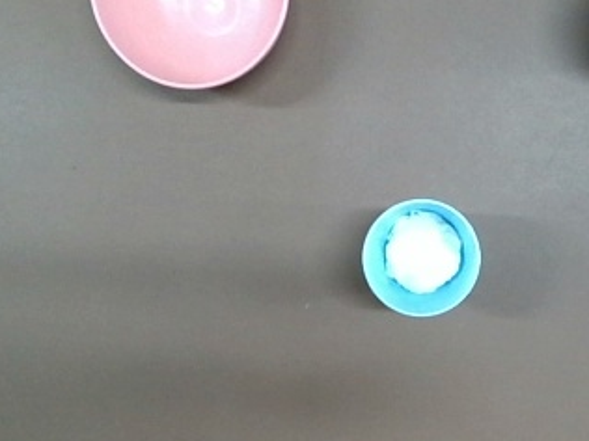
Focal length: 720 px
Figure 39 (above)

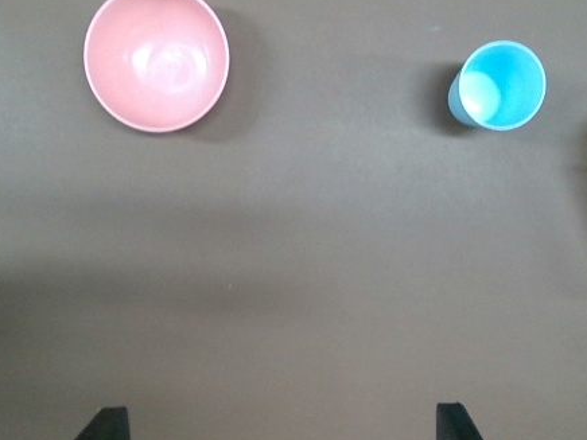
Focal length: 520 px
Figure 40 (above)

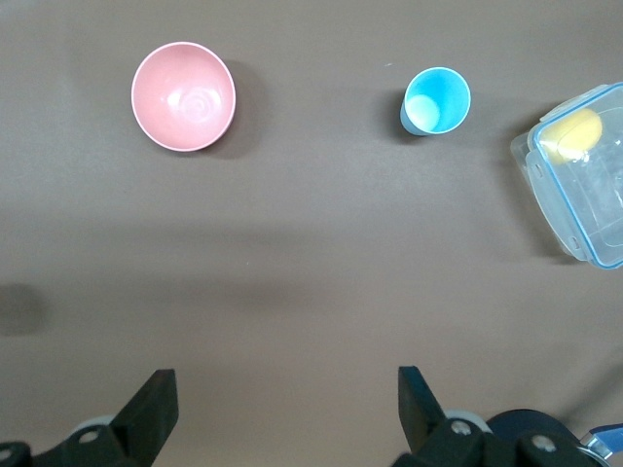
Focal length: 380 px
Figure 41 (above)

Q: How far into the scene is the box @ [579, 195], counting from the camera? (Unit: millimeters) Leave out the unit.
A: 471
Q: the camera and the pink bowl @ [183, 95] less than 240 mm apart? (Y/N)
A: N
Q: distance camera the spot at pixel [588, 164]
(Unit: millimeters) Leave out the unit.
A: 464
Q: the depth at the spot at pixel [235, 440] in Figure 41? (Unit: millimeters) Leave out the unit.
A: 582
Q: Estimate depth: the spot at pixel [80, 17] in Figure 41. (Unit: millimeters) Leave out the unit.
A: 517
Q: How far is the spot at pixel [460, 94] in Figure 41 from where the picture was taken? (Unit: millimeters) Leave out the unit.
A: 451
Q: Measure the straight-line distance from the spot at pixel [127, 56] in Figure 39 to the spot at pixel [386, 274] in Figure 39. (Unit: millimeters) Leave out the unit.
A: 229
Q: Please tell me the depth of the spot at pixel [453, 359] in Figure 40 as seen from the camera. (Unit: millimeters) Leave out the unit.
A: 550
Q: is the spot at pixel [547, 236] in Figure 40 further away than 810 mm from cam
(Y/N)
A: N
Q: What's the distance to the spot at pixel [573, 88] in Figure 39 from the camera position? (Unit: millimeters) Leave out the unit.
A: 511
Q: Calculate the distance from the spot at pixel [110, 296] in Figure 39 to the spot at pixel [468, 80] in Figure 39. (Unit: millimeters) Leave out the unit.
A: 320
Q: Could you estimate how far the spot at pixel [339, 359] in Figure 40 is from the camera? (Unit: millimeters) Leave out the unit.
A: 557
